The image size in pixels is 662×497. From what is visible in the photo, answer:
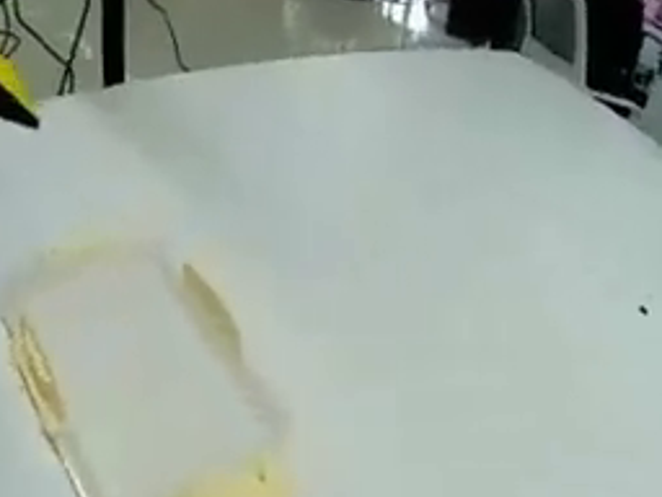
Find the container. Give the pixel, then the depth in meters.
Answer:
[138, 386], 0.256 meters

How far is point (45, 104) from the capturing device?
468mm

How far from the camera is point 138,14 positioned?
2.905 meters

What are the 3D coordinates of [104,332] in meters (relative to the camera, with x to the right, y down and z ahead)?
(-0.123, 0.046, 0.277)

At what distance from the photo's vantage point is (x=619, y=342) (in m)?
0.387

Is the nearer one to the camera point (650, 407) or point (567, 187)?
point (650, 407)

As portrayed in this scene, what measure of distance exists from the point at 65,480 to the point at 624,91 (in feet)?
7.871

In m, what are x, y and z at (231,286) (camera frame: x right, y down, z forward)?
(-0.061, 0.023, 0.329)

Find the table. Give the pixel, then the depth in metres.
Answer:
(526, 288), 0.406 metres

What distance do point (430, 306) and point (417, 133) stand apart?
0.884ft

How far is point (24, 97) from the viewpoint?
250mm

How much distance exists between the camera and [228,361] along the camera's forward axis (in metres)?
0.284

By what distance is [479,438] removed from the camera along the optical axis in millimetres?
286

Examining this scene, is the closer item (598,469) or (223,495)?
(223,495)

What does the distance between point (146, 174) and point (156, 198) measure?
0.106ft

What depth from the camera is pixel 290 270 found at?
1.161ft

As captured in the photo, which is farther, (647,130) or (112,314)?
(647,130)

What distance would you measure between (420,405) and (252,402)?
0.312 ft

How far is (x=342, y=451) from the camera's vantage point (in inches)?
10.19
